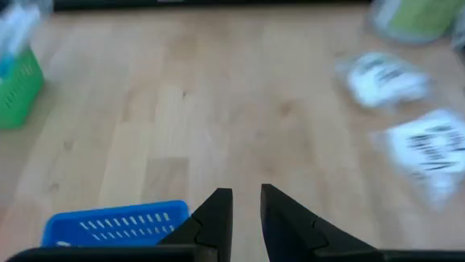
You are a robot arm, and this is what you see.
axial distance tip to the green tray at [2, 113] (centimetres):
19.0
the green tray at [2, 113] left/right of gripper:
left
